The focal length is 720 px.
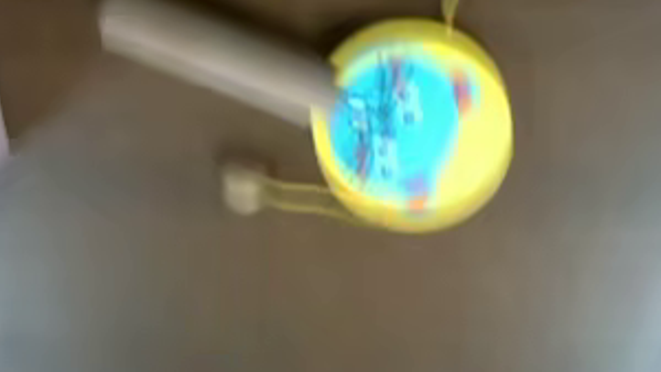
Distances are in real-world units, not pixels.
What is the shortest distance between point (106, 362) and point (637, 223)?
6.73 inches

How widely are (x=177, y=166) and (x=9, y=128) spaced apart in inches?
1.89

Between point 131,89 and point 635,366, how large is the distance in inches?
6.57

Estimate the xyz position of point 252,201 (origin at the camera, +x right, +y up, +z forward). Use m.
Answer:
(-0.021, -0.004, 0.206)

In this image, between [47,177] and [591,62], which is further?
[47,177]

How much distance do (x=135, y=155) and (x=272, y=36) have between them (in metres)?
0.054

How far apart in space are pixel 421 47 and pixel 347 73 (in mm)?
19

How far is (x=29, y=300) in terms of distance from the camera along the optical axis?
23.5cm

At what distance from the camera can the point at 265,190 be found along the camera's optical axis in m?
0.205

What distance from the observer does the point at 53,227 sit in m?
0.222

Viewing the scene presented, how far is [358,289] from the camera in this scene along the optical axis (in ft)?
0.699

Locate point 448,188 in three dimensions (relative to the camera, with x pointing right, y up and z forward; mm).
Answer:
(31, -1, 185)

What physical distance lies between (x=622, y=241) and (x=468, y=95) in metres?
0.063

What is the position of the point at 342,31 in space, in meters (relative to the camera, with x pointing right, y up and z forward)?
(0.004, 0.039, 0.184)

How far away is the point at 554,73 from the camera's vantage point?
0.178 metres

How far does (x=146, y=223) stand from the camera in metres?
0.217

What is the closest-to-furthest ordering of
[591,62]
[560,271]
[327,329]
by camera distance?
[591,62] < [560,271] < [327,329]

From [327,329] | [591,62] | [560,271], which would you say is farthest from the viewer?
[327,329]

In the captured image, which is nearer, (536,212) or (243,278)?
(536,212)

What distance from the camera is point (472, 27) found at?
17.7 cm

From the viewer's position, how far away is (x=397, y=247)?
0.674 ft

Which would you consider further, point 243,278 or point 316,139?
point 243,278

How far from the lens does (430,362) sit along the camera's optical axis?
21.9 cm
